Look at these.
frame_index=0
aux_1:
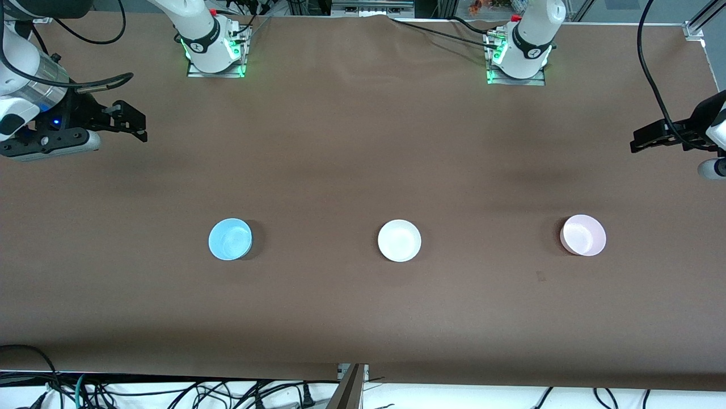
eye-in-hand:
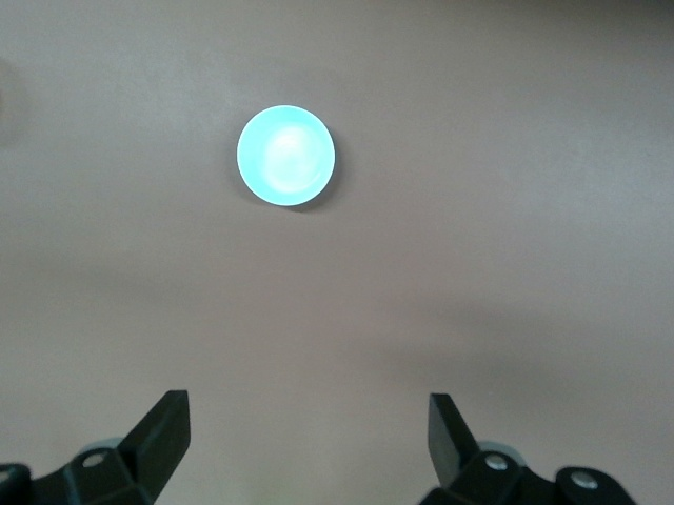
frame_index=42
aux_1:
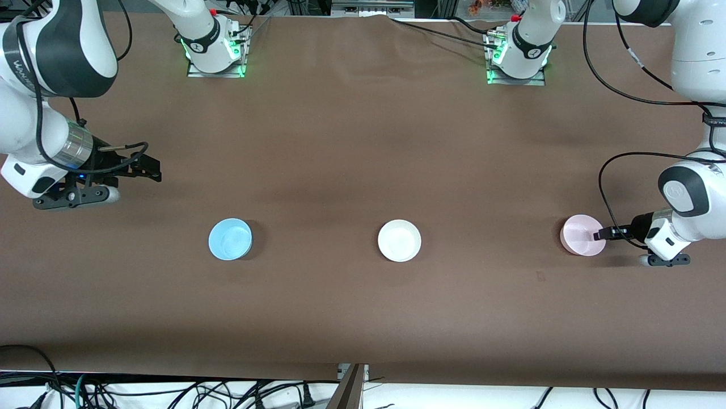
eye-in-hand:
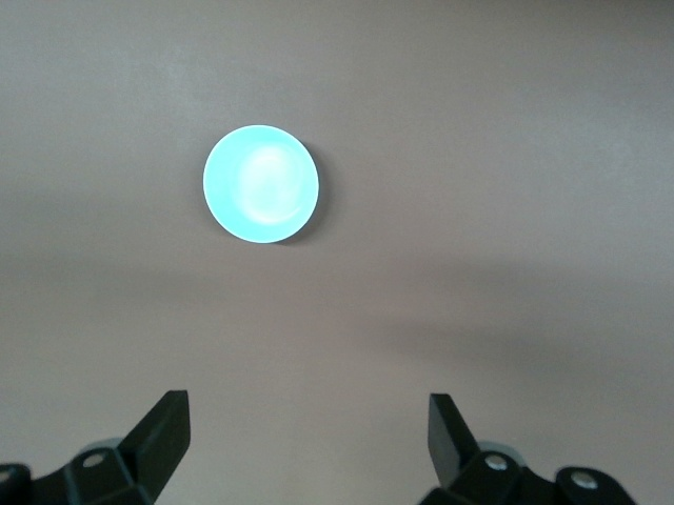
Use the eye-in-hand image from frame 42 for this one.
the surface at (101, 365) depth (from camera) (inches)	20
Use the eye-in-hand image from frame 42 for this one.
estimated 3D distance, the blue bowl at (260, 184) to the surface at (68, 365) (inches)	14
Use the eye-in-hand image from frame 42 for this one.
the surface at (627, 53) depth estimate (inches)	16
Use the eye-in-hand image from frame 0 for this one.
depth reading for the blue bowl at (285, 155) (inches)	21
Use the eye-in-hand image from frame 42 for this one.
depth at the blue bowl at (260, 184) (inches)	18
